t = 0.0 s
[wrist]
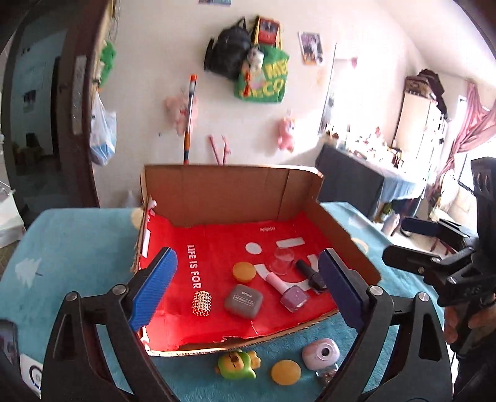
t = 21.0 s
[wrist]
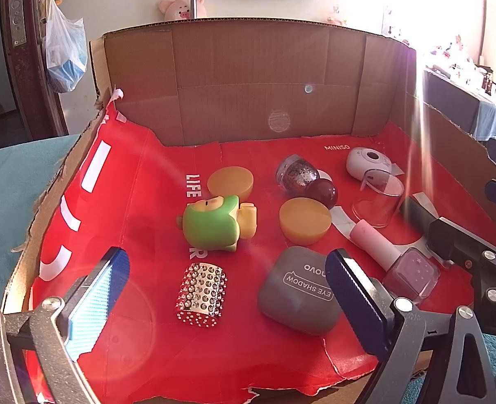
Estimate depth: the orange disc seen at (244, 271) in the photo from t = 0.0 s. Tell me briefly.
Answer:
Roughly 284 mm from the viewpoint.
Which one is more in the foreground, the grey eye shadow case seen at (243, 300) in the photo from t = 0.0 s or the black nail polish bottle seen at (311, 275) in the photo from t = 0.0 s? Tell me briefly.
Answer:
It looks like the grey eye shadow case is nearer.
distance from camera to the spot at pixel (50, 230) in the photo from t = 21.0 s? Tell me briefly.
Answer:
Depth: 102 mm.
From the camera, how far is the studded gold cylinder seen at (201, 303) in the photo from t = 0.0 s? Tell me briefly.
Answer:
About 220 mm from the camera.
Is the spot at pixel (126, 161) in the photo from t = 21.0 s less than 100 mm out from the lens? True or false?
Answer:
False
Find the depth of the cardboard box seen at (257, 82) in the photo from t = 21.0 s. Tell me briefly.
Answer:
That's 239 mm.
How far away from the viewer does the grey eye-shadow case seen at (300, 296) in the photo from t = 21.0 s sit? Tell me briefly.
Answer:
127 mm or so.
